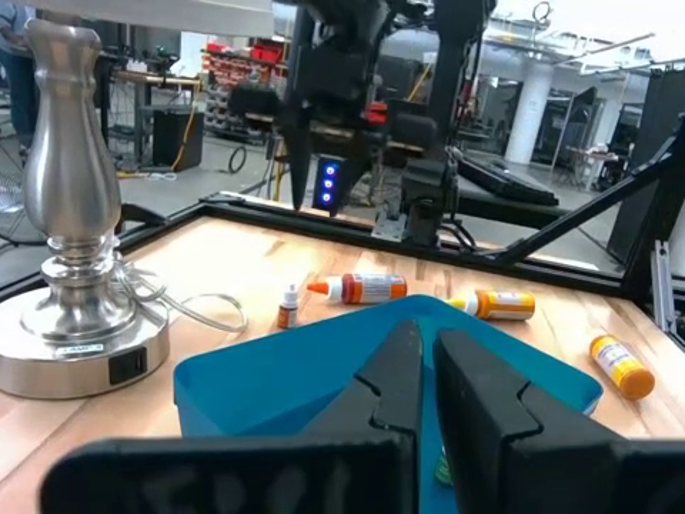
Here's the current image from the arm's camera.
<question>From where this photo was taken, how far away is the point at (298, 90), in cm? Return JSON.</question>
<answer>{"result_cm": 39.6}</answer>
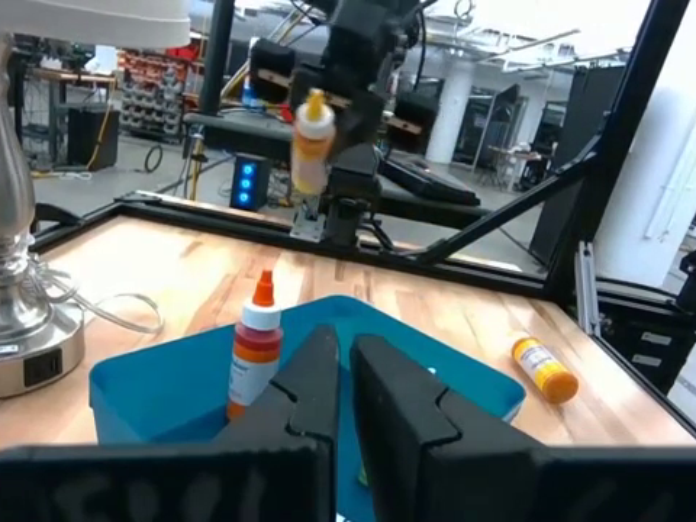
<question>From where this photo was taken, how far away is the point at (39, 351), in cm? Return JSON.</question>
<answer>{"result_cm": 36.4}</answer>
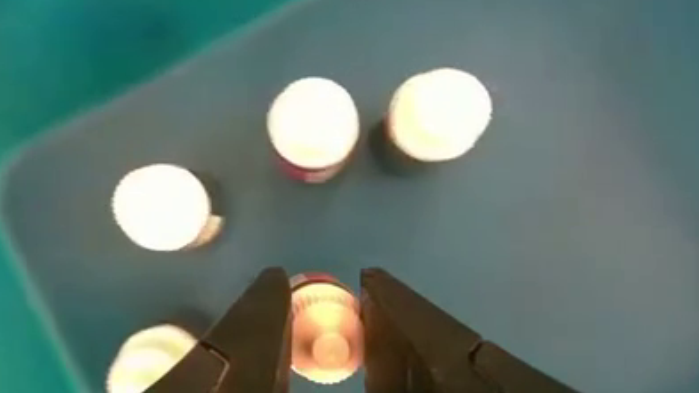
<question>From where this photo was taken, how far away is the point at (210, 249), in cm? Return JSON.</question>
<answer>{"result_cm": 14.8}</answer>
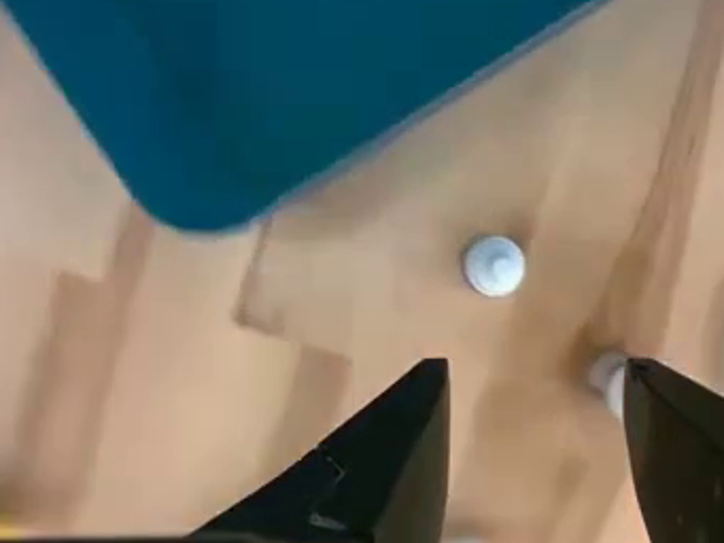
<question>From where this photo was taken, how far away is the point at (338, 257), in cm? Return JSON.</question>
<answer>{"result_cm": 23.9}</answer>
